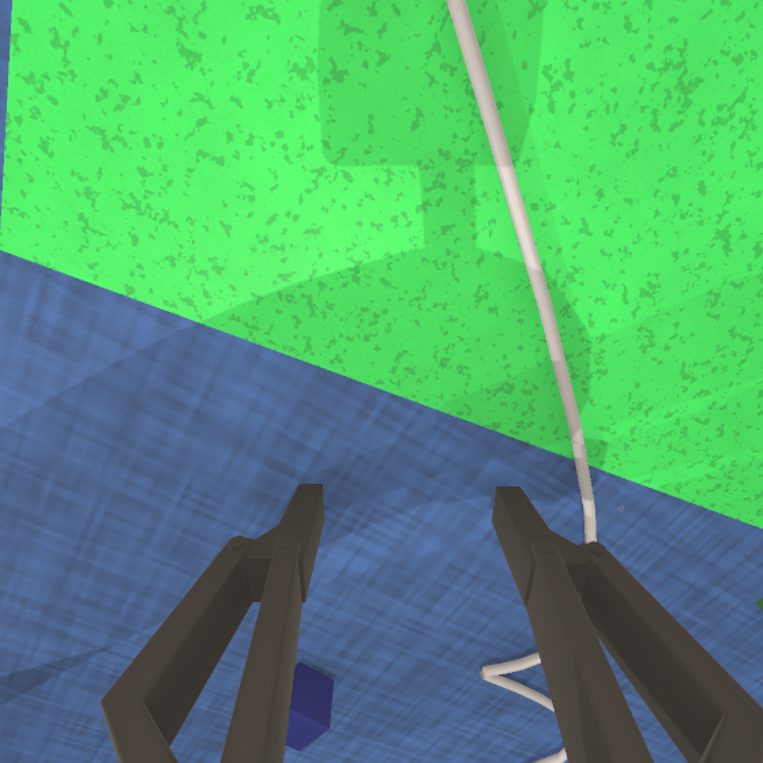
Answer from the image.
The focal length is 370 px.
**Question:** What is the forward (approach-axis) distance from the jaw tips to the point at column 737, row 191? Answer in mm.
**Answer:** 8 mm

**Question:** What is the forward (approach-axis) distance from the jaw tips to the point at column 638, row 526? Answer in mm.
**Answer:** 9 mm

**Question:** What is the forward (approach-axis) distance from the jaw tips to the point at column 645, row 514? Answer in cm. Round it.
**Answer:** 1 cm

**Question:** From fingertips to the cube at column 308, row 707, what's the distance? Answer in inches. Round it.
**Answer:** 4 in

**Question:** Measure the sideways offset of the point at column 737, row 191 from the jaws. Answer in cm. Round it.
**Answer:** right by 10 cm

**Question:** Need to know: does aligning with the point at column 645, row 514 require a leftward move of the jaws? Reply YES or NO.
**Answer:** NO

